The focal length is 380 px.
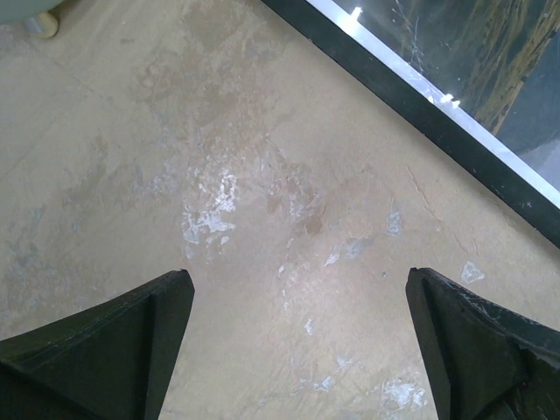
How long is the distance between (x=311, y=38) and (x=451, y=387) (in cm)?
25.9

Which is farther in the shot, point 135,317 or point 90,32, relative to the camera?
point 90,32

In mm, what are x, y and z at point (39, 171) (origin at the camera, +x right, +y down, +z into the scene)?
(-208, -34, 350)

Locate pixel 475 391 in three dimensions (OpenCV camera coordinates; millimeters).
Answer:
(49, 45, 88)

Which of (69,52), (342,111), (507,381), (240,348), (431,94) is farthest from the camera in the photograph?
(69,52)

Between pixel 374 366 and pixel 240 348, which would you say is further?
pixel 240 348

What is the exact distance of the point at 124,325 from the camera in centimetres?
10.2

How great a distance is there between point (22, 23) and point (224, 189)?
20.9 cm

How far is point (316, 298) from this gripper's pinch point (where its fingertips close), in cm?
15.8

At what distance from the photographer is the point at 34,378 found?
72mm

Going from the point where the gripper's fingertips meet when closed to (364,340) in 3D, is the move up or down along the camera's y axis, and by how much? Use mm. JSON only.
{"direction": "down", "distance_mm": 77}

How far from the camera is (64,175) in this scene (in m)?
0.345

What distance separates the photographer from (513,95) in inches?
10.06

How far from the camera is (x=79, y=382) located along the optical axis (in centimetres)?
8.4

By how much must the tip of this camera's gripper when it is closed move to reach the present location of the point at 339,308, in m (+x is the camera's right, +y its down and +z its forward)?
(0.039, 0.052, 0.146)

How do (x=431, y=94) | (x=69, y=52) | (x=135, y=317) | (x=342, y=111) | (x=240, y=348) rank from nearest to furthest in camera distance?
1. (x=135, y=317)
2. (x=431, y=94)
3. (x=342, y=111)
4. (x=240, y=348)
5. (x=69, y=52)

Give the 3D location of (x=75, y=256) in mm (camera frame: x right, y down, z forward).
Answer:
(-177, 41, 346)

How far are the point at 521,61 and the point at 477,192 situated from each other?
0.100 meters

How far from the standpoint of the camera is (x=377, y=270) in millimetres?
286

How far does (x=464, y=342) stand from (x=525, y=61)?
24.9 cm

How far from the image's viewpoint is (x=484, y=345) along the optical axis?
0.272 ft

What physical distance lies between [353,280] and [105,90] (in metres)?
0.260

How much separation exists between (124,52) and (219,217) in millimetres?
159

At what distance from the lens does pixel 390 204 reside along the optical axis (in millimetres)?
282

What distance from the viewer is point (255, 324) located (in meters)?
0.311

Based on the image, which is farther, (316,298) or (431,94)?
(316,298)

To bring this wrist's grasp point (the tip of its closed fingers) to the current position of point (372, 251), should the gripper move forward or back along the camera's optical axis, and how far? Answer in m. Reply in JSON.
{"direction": "forward", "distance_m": 0.139}
